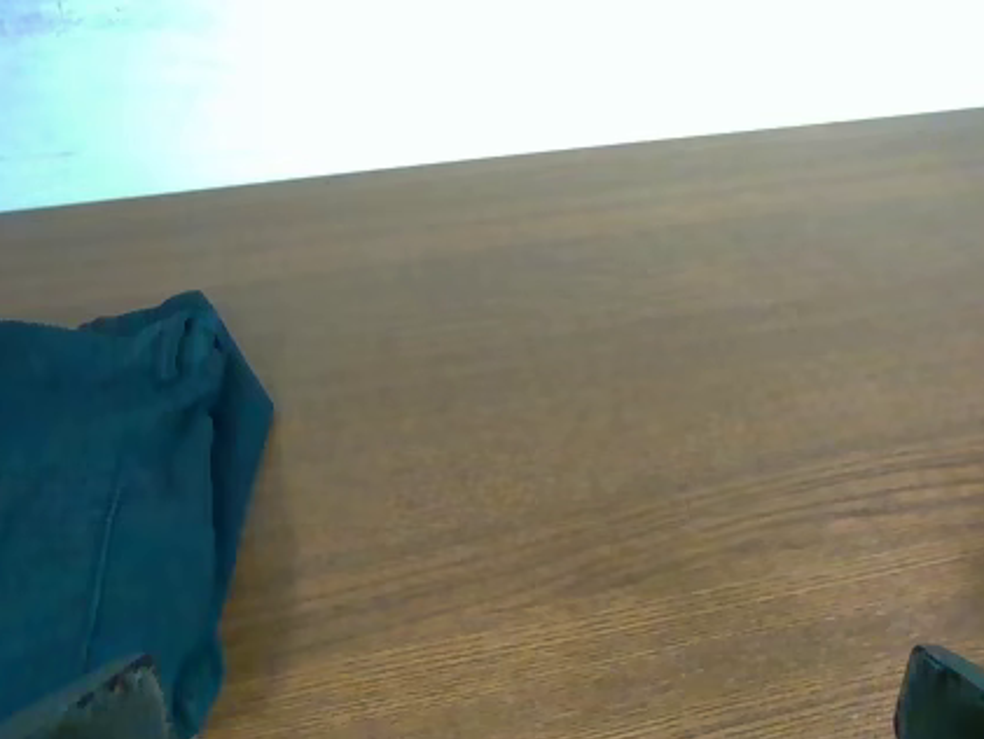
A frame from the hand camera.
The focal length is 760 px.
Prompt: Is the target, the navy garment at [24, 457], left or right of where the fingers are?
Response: Left!

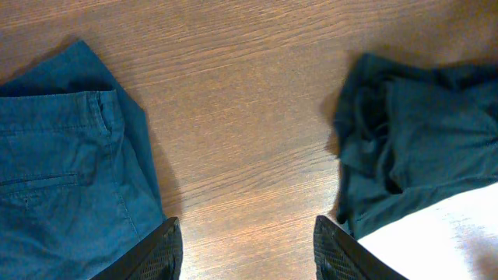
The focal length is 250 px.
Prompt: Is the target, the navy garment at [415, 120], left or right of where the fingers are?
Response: Right!

